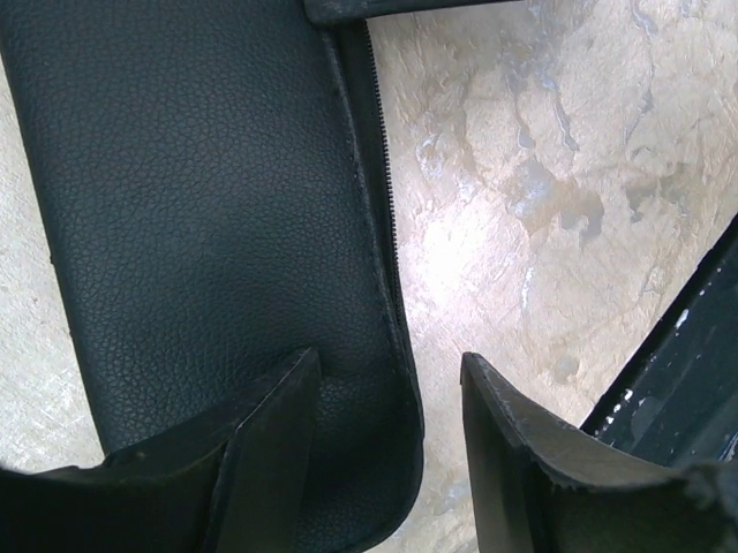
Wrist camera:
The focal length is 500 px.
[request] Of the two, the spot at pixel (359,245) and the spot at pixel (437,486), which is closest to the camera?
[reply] Comparing the spot at pixel (359,245) with the spot at pixel (437,486), the nearer to the camera is the spot at pixel (359,245).
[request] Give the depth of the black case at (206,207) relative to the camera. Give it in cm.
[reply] The camera sees the black case at (206,207) at a depth of 15.1 cm.
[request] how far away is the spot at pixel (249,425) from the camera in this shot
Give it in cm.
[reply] The image puts the spot at pixel (249,425) at a depth of 8.9 cm.
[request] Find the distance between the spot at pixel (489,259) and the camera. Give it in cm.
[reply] The depth of the spot at pixel (489,259) is 19.2 cm.
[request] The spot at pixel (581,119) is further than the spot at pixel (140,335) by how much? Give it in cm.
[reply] The additional distance from the camera to the spot at pixel (581,119), beyond the spot at pixel (140,335), is 4.8 cm.
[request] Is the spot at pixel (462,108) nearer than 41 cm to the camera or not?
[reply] yes
